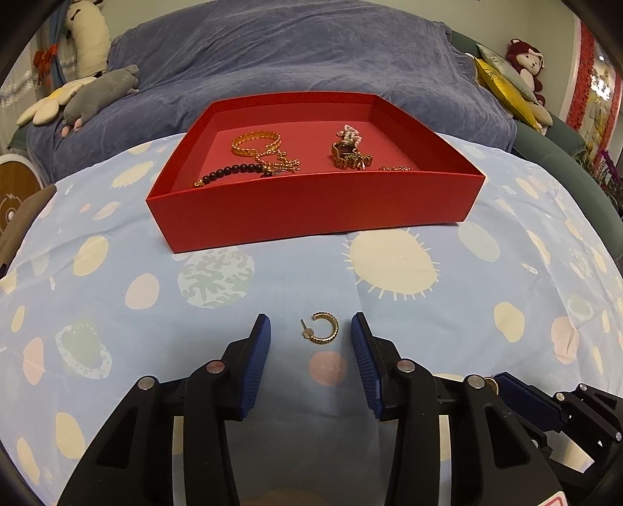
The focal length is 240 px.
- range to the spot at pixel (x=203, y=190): 0.121 m
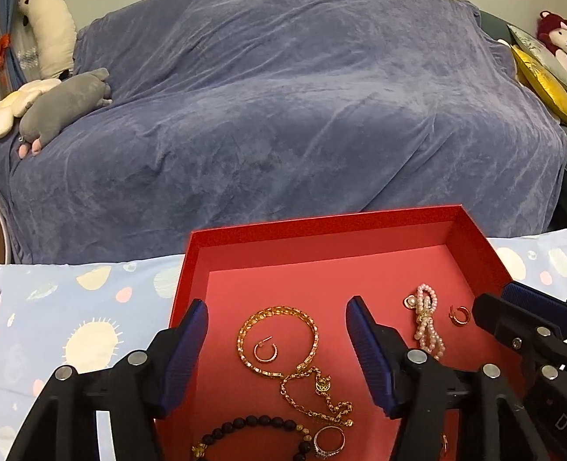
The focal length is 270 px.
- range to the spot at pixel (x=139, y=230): 0.711 m
